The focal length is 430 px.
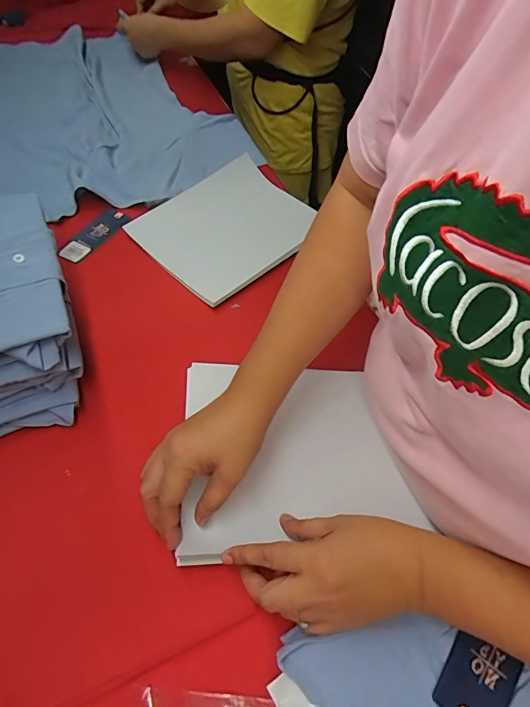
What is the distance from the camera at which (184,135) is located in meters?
0.814

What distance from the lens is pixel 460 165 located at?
20.2 cm

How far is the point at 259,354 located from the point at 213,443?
9.2 cm

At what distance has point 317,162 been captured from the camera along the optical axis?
103.9 cm

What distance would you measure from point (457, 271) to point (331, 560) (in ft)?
0.800

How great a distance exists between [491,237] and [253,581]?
1.060 feet

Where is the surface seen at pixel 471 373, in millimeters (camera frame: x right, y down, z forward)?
(108, 10, 224)

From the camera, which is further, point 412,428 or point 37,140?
point 37,140

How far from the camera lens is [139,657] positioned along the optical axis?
1.204 feet

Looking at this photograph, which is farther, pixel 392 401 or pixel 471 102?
pixel 392 401

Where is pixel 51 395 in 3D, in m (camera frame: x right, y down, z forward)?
(-0.229, 0.045, 0.462)

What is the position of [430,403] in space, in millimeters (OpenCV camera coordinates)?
(107, 33, 279)

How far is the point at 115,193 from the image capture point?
2.243ft

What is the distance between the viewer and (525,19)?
165 mm

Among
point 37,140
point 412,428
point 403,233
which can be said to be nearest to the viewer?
point 403,233

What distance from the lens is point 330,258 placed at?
0.397 m

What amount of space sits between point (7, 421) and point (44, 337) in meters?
0.117

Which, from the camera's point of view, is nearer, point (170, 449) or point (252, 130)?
point (170, 449)

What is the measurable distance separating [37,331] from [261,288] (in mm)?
296

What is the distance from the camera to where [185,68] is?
0.968 meters

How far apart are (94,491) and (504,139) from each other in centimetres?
45.6

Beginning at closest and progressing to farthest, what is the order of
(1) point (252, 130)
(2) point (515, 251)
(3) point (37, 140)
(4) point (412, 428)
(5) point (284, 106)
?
(2) point (515, 251) → (4) point (412, 428) → (3) point (37, 140) → (5) point (284, 106) → (1) point (252, 130)

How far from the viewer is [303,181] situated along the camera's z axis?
3.532ft
